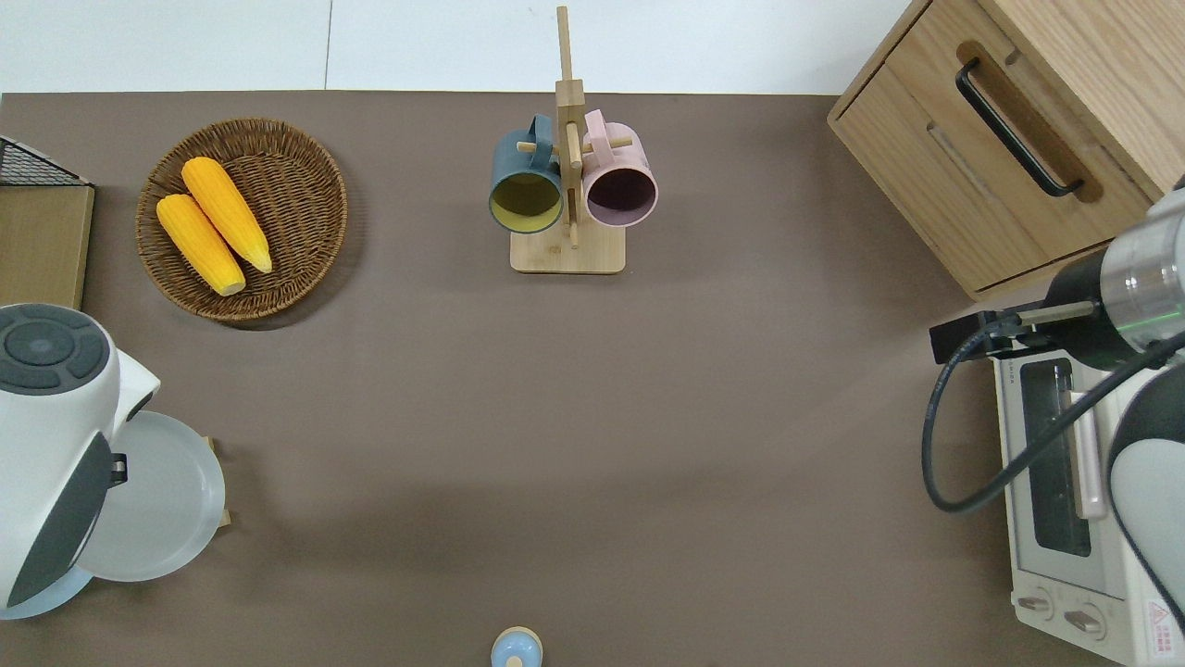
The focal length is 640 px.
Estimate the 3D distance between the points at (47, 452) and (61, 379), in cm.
4.3
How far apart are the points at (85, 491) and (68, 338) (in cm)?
9.5
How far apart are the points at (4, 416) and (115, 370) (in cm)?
6.1
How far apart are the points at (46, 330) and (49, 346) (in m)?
0.01
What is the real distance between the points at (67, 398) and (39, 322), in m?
0.05
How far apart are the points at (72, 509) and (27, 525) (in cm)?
2.3
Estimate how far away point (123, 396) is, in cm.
52.1
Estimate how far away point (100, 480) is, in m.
0.41
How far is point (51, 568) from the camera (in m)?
0.38
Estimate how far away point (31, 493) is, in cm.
37.0
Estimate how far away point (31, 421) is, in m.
0.37
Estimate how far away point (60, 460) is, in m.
0.39
